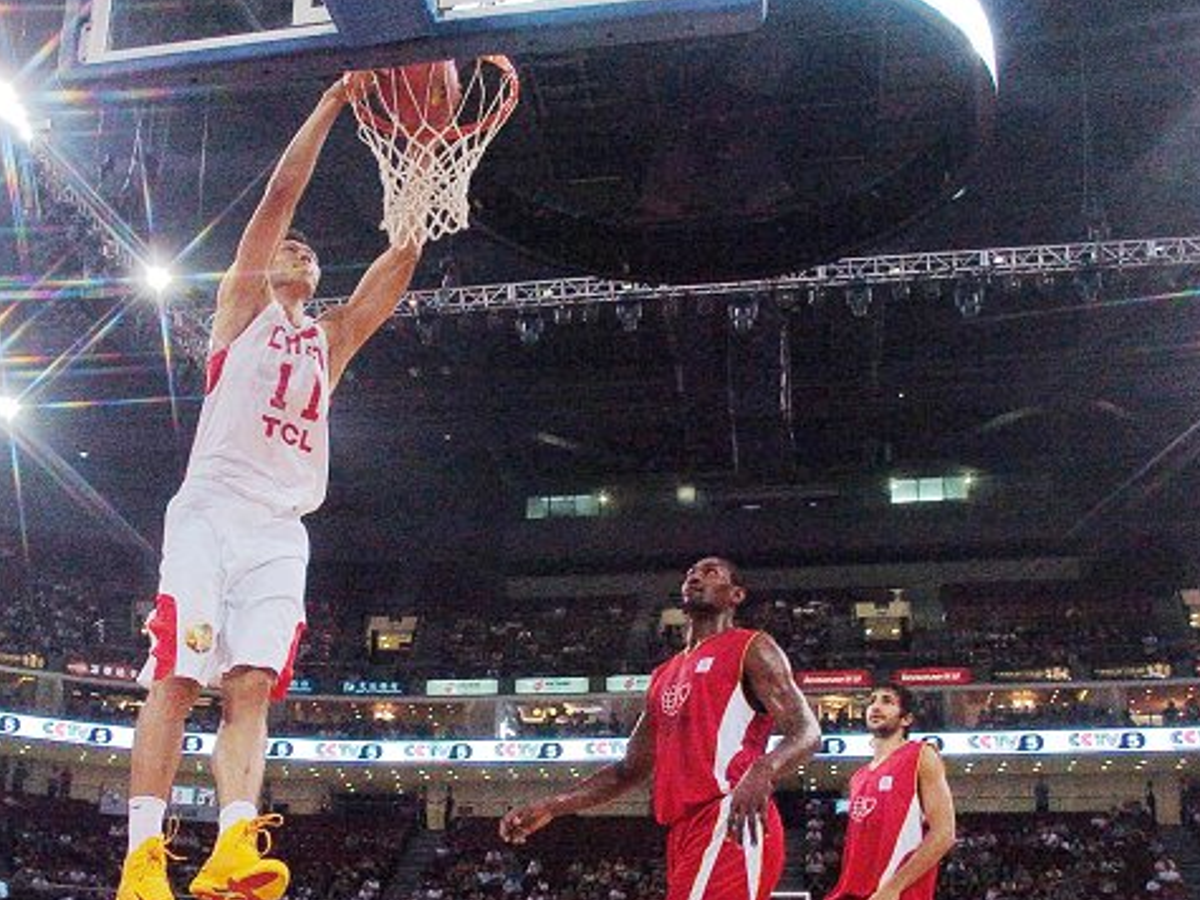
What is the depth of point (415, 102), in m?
4.938
